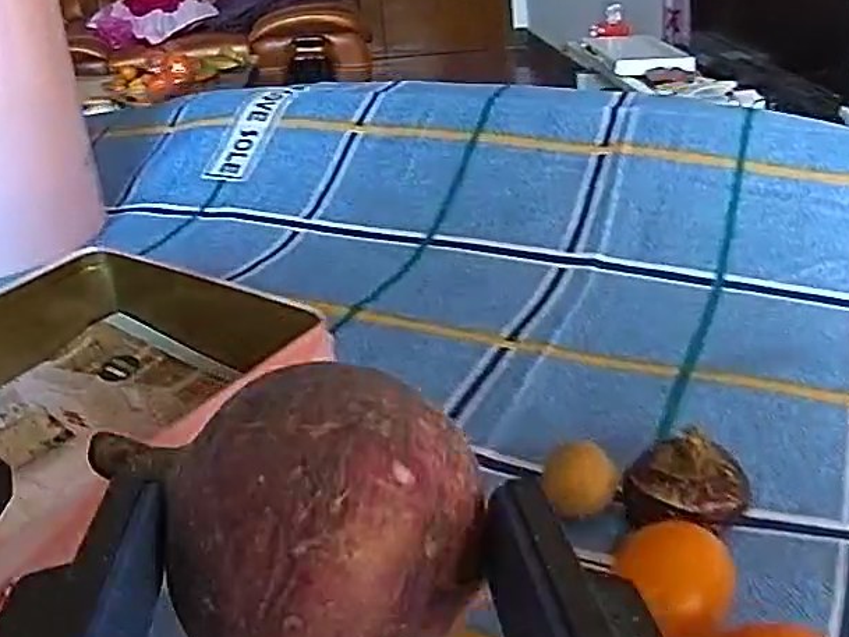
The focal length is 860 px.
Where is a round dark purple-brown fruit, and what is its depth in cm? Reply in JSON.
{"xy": [321, 566], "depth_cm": 9.8}
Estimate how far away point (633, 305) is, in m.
0.38
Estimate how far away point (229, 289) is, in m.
0.34
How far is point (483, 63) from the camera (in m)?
4.29
